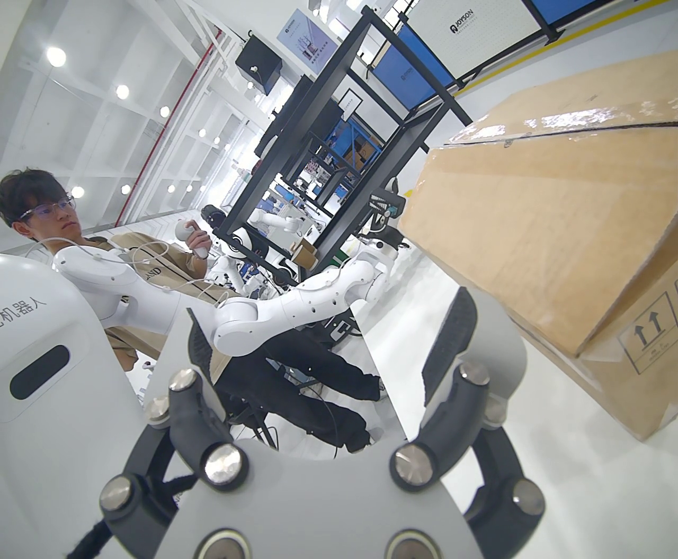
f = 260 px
the spot at pixel column 484, row 506 depth ... 6.1 cm
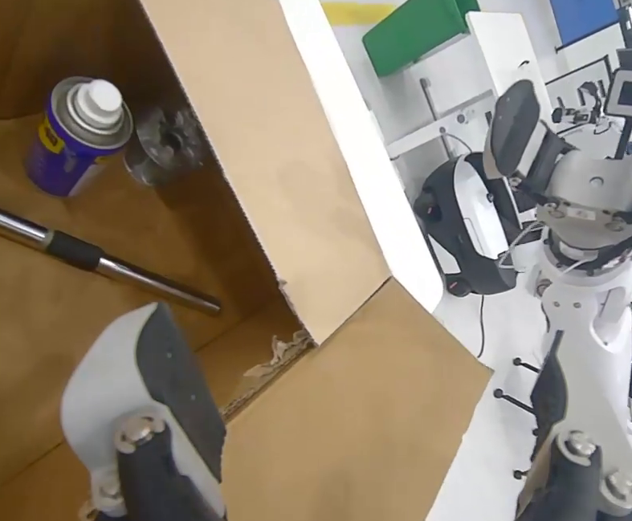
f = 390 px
the metal rod at column 53, row 239 depth ... 29.2 cm
